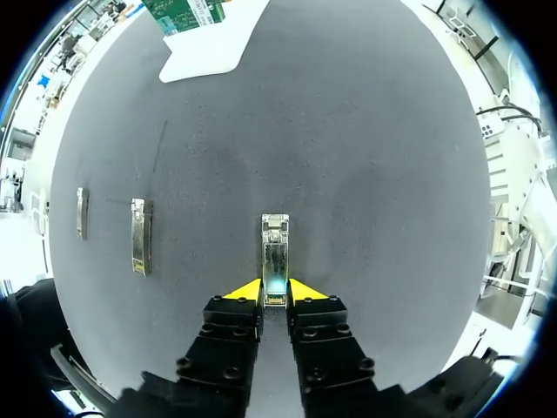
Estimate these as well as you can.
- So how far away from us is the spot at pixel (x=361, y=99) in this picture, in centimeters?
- Roughly 10.8 cm from the viewpoint.
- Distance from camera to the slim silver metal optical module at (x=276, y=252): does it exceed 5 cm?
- Yes.
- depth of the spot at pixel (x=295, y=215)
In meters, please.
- 0.107 m, roughly.
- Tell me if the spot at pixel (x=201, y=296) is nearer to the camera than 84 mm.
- No.
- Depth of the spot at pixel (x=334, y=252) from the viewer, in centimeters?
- Close to 10.5 cm.
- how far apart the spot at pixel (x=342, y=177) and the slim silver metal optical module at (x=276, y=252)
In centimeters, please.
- ~6.0 cm
